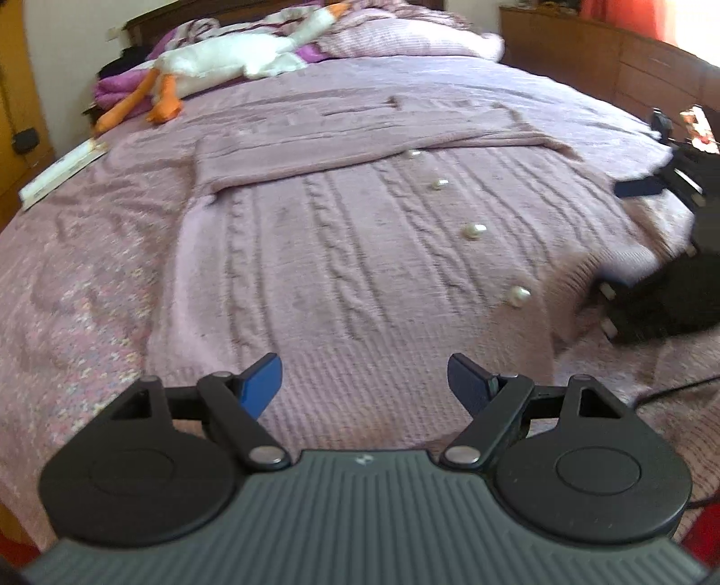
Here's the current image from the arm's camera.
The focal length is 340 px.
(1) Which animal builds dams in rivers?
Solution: The beaver
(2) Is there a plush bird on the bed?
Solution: Yes, a white plush bird with orange feet is lying on the bed.
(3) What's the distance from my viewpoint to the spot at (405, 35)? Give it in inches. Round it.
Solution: 44 in
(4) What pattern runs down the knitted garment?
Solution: Twisted cable-knit columns
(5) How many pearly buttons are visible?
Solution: Four pearly buttons are visible.
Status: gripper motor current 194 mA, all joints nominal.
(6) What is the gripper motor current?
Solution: The gripper motor current is 194 mA.
